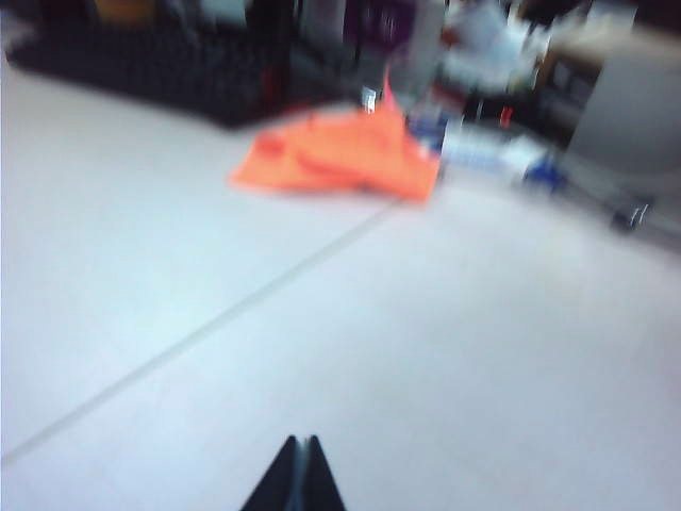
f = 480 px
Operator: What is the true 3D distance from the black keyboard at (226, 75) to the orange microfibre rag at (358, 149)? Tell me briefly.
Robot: Somewhere around 21.9 cm.
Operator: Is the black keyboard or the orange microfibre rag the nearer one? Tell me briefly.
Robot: The orange microfibre rag, by the look of it.
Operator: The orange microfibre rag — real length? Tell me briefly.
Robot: It's about 20.7 cm long.
